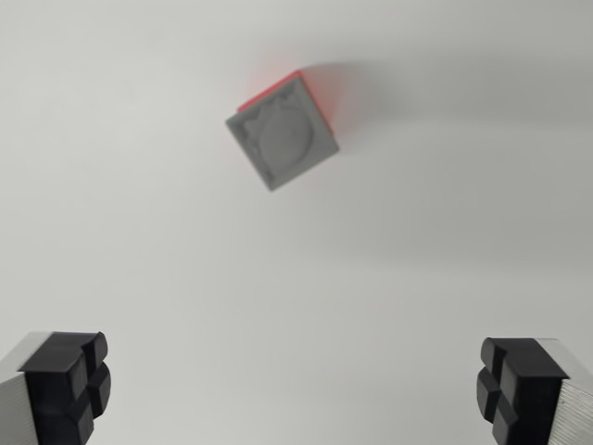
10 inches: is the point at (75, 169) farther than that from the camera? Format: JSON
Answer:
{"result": true}
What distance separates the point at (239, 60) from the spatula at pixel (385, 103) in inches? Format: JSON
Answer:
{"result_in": null}
